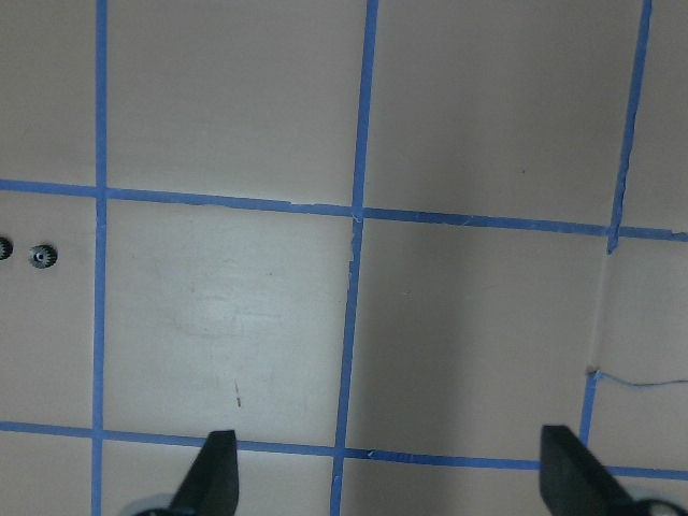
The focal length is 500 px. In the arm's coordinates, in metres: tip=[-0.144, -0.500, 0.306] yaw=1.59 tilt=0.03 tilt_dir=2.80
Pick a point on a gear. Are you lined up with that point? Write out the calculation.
Gear: at (41, 255)
Spot straight below the gripper: (358, 293)
Error right in the image ≈ -0.298 m
Error up in the image ≈ 0.044 m
Image right, in the arm's axes = (cos(yaw), sin(yaw)) = (cos(1.59), sin(1.59)) = (-0.019, 1.000)
Image up, in the arm's axes = (-sin(yaw), cos(yaw)) = (-1.000, -0.019)
Move = error right × image right + error up × image up = -0.298 × (-0.019, 1.000) + 0.044 × (-1.000, -0.019) = (-0.038, -0.299) m
New position = tip + move = (-0.144, -0.500) + (-0.038, -0.299) = (-0.182, -0.799) m
Distance to move = √((-0.038)² + (-0.299)²) = 0.301 m
Lined up (within 0.02 m)? 0.301 ≥ 0.02, so no
